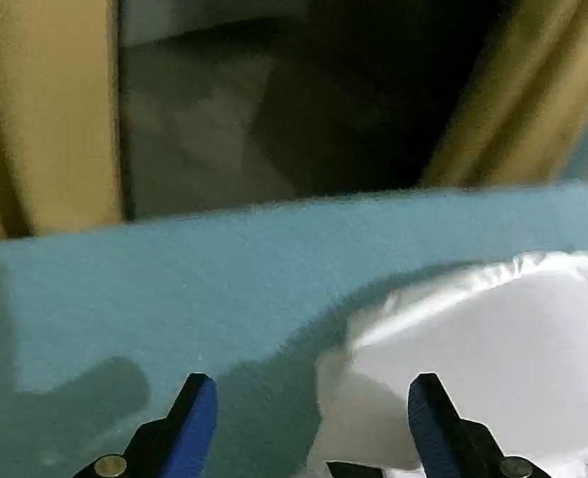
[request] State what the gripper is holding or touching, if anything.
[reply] The gripper's jaws are open with no object clearly held between them, though the white item is right by them and may be touching.
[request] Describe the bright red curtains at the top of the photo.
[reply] The curtain-like panels at the top are not red but a yellowish tan, with a dark area between them.
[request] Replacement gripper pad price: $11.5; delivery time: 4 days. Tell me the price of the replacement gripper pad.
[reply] The replacement gripper pad costs $11.5.
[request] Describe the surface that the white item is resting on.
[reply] It is resting on a flat, plain blue-teal surface.
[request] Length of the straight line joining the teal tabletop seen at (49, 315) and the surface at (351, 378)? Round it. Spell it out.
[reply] twelve centimetres
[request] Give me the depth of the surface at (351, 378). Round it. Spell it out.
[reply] fifteen centimetres
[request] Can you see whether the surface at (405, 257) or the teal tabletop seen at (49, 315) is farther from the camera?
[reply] the surface at (405, 257)
